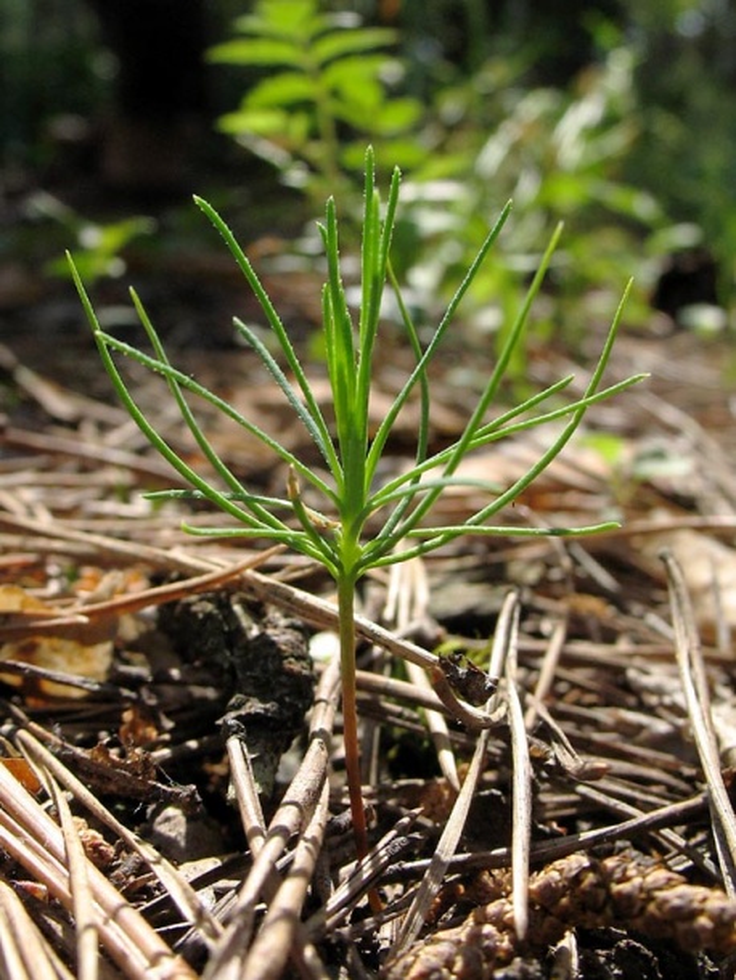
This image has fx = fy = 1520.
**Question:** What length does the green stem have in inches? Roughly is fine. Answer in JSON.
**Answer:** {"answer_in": 1}

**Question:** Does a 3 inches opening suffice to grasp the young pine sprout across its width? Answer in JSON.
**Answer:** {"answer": true}

